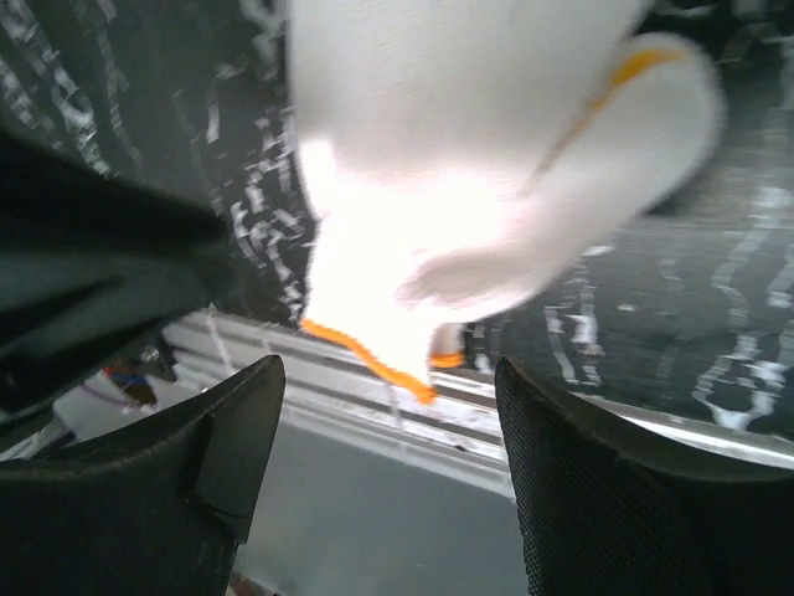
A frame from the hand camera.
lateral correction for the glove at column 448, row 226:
right
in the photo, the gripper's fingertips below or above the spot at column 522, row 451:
above
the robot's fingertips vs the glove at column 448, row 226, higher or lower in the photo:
lower
